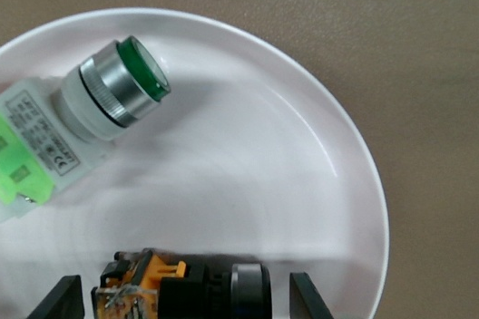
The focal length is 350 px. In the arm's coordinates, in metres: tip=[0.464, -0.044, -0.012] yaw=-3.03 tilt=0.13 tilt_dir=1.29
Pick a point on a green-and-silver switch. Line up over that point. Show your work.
Green-and-silver switch: pixel (71, 133)
Going straight down, the gripper lands at: (185, 280)
Gap right in the image ≈ -0.033 m
Gap up in the image ≈ 0.075 m
Image right, in the arm's axes = (cos(yaw), sin(yaw)) = (cos(-3.03), sin(-3.03)) = (-0.994, -0.111)
Image up, in the arm's axes = (-sin(yaw), cos(yaw)) = (0.111, -0.994)
Move = gap right * image right + gap up * image up = -0.033 * (-0.994, -0.111) + 0.075 * (0.111, -0.994) = (0.041, -0.071) m
Target = tip + move = (0.464, -0.044) + (0.041, -0.071) = (0.505, -0.115) m
Distance to move = sqrt(0.041^2 + (-0.071)^2) = 0.082 m
Lined up before moving (within 0.02 m)? 0.082 >= 0.02, so no
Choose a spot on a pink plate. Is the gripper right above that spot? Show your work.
Pink plate: pixel (279, 160)
Going straight down, the gripper lands at: (185, 280)
Gap right in the image ≈ 0.040 m
Gap up in the image ≈ 0.060 m
Image right, in the arm's axes = (cos(yaw), sin(yaw)) = (cos(-3.03), sin(-3.03)) = (-0.994, -0.111)
Image up, in the arm's axes = (-sin(yaw), cos(yaw)) = (0.111, -0.994)
Move = gap right * image right + gap up * image up = 0.040 * (-0.994, -0.111) + 0.060 * (0.111, -0.994) = (-0.033, -0.064) m
Target = tip + move = (0.464, -0.044) + (-0.033, -0.064) = (0.431, -0.108) m
Distance to move = sqrt((-0.033)^2 + (-0.064)^2) = 0.072 m
Lined up (within 0.02 m)? 0.072 >= 0.02, so no
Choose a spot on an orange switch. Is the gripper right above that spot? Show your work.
Orange switch: pixel (180, 309)
Going straight down, the gripper lands at: (185, 280)
Gap right in the image ≈ 0.002 m
Gap up in the image ≈ 0.010 m (as if seen from straight overhead; perspective puts the point's pixel below the landing spot)
Image right, in the arm's axes = (cos(yaw), sin(yaw)) = (cos(-3.03), sin(-3.03)) = (-0.994, -0.111)
Image up, in the arm's axes = (-sin(yaw), cos(yaw)) = (0.111, -0.994)
Move = gap right * image right + gap up * image up = 0.002 * (-0.994, -0.111) + 0.010 * (0.111, -0.994) = (-0.001, -0.010) m
Target = tip + move = (0.464, -0.044) + (-0.001, -0.010) = (0.463, -0.054) m
Distance to move = sqrt((-0.001)^2 + (-0.010)^2) = 0.010 m
Lined up (within 0.02 m)? 0.010 < 0.02, so yes
